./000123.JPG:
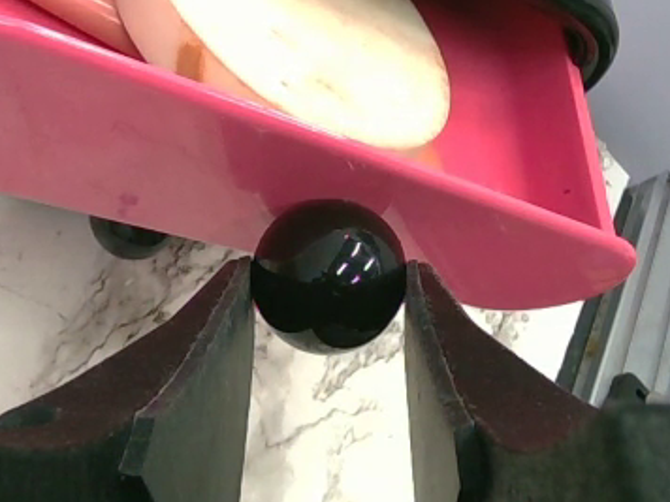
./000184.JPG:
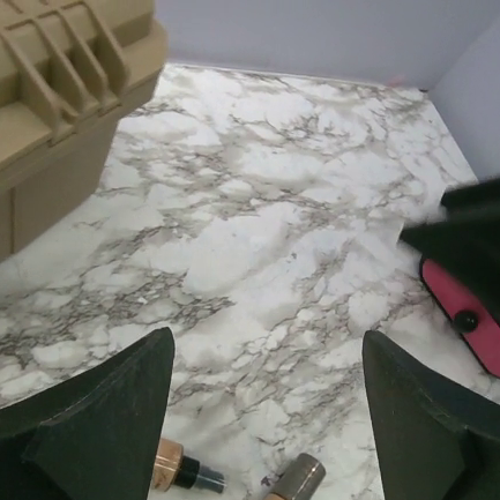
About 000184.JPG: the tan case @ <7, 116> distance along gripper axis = 0.128 m
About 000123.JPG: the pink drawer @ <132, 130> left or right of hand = Left
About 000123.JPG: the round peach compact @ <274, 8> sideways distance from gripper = 0.013 m left
